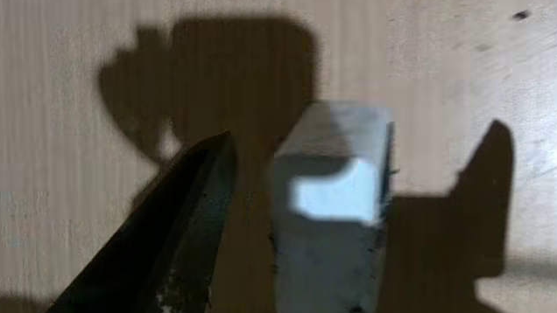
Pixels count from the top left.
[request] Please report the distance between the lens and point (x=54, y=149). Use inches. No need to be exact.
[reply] It's about 10 inches away.
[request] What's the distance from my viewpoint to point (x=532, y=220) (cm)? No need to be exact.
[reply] About 19 centimetres from the camera.
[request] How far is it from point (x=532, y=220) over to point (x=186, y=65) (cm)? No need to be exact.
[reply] My estimate is 14 centimetres.
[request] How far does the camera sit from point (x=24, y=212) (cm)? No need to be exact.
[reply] 25 centimetres from the camera.
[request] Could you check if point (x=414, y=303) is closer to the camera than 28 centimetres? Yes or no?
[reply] yes
